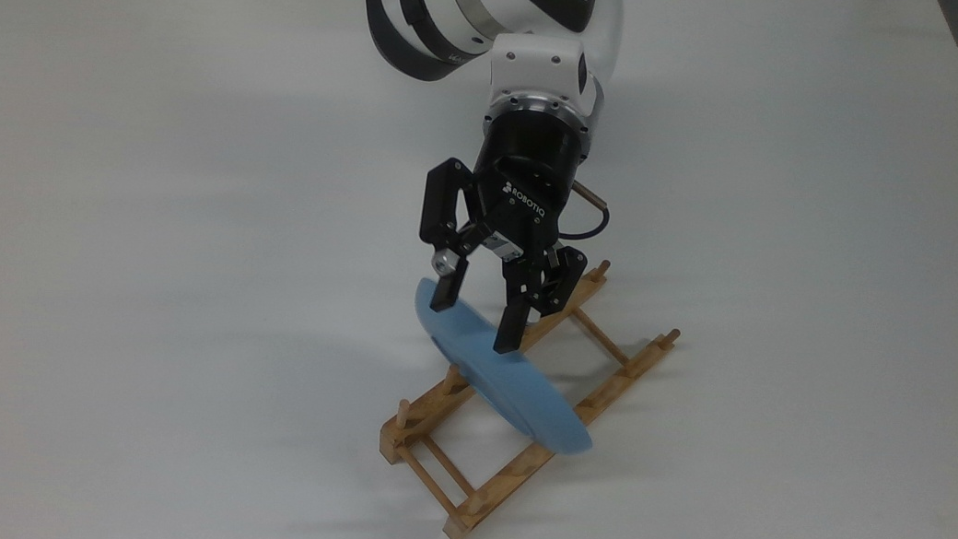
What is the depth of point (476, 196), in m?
0.589
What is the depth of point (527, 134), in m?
0.605
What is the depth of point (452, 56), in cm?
69.0
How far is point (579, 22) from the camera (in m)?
0.642
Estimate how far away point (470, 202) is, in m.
0.598
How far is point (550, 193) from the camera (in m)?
0.609
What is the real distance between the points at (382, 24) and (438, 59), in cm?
5.5
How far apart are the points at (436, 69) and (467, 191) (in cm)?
15.8
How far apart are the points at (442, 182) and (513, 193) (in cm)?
5.5
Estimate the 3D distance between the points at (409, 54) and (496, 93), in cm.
10.1
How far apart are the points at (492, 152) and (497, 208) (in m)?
0.052
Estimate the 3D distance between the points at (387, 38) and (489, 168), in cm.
17.0
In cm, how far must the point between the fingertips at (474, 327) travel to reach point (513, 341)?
2.8
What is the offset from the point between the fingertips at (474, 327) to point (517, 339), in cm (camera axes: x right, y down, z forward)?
2.9, 0.8, 0.3
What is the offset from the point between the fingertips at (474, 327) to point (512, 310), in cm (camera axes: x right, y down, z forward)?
2.9, -1.0, 2.4
